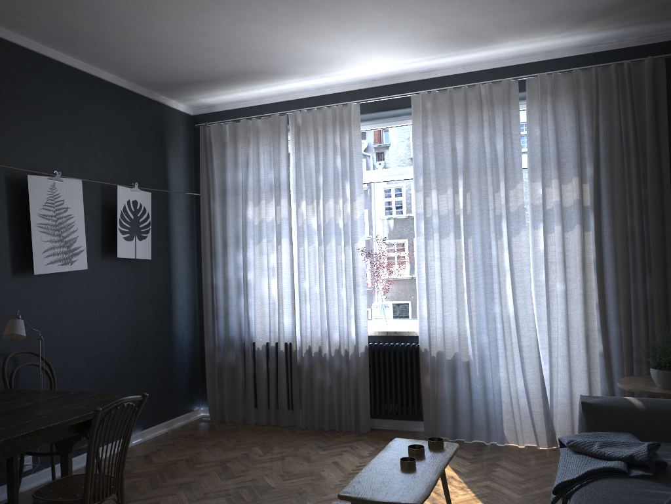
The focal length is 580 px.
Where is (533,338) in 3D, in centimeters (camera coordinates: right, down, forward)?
(149, 58, 436)

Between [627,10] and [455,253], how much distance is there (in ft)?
6.58

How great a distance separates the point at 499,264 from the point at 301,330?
1764 mm

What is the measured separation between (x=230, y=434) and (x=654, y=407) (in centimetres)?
329

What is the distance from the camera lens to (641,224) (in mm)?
4081

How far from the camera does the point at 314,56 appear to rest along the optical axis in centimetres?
445

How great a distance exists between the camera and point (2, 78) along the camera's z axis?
3785 mm

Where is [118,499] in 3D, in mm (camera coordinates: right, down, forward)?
(-1004, 1104, 2694)

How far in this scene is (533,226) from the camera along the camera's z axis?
4387mm

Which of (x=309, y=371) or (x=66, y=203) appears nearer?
(x=66, y=203)

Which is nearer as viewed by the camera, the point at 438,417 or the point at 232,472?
the point at 232,472

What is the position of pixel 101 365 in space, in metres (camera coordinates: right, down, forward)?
(-1.81, 0.80, 4.48)

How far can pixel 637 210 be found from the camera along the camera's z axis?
4.09 metres

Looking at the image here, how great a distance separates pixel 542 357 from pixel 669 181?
1.53 meters

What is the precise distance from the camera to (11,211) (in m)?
3.80

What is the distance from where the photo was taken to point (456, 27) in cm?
399

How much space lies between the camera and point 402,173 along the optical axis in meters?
5.15

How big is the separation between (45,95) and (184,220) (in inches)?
69.0

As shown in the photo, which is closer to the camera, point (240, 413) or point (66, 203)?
point (66, 203)

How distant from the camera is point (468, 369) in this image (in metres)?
4.51

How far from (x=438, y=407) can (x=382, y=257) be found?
140cm

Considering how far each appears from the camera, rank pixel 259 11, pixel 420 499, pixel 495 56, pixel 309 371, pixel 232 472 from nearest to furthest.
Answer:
pixel 420 499
pixel 259 11
pixel 232 472
pixel 495 56
pixel 309 371

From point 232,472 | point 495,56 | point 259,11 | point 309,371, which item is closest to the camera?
point 259,11
